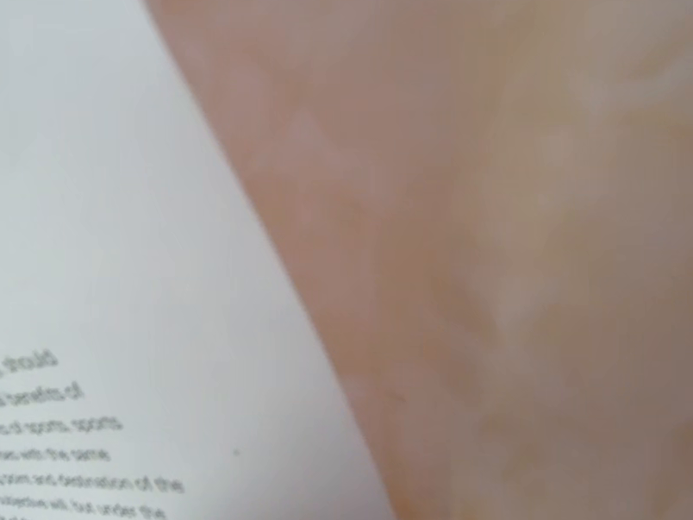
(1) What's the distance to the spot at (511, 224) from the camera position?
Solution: 7.4 cm
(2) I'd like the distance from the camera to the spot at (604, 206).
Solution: 7.1 cm
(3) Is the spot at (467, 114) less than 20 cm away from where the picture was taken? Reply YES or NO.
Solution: YES
